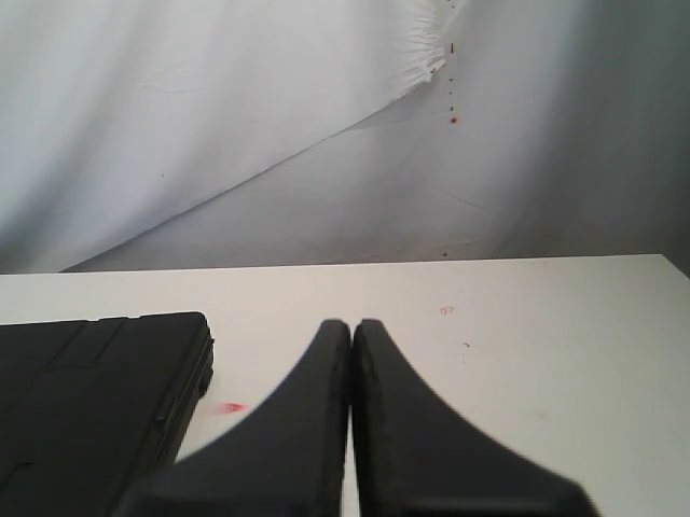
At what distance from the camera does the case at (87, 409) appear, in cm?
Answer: roughly 38.0 centimeters
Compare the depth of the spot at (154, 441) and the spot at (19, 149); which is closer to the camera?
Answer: the spot at (154, 441)
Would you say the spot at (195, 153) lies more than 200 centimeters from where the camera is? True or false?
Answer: false
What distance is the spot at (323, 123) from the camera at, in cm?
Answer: roughly 86.4 centimeters
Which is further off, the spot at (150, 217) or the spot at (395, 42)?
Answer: the spot at (150, 217)
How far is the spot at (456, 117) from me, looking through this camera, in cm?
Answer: roughly 85.3 centimeters
